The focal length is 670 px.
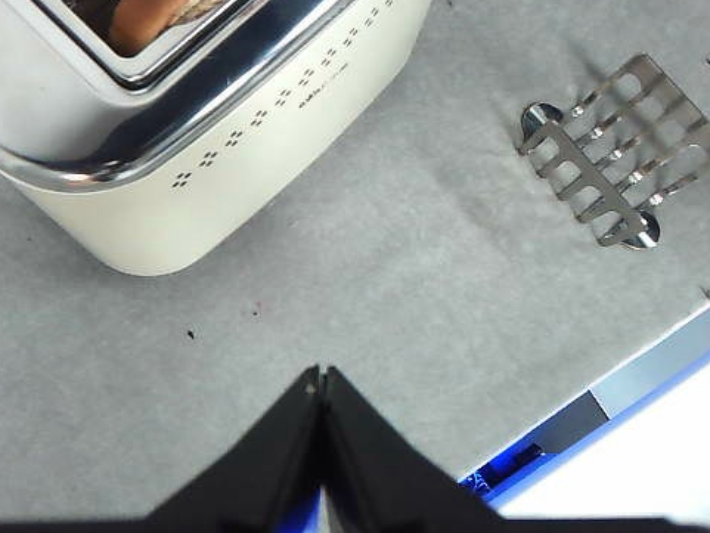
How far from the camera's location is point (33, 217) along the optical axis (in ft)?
1.268

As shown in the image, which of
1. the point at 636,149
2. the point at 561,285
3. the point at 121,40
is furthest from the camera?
the point at 636,149

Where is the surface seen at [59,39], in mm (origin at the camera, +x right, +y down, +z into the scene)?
(-99, -76, 220)

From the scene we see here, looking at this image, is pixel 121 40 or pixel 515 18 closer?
pixel 121 40

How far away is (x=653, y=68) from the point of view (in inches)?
15.38

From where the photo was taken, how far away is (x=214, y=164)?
27.1 centimetres

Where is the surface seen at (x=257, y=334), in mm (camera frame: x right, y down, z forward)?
(-57, 40, 390)

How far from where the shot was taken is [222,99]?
0.231 m

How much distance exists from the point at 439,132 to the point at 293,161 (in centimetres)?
11.6

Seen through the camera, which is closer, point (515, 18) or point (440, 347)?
point (440, 347)

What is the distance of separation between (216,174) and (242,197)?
0.060 m

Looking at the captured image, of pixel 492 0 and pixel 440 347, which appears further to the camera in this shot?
pixel 492 0

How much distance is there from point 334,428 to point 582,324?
0.344 m

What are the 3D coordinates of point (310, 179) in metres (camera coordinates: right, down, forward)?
(-0.028, -0.054, 0.414)

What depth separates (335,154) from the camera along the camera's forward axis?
0.420 metres

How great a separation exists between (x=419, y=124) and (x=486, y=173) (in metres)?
0.053

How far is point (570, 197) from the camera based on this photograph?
1.429 ft

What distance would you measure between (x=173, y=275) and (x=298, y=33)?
19.6 centimetres

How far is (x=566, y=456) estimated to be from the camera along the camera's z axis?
40.5 cm

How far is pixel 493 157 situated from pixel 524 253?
0.213ft

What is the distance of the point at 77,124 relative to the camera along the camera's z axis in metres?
0.216

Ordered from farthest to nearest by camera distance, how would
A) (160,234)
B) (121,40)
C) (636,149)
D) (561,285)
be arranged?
(636,149) > (561,285) > (160,234) > (121,40)

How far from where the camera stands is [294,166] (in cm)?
37.4
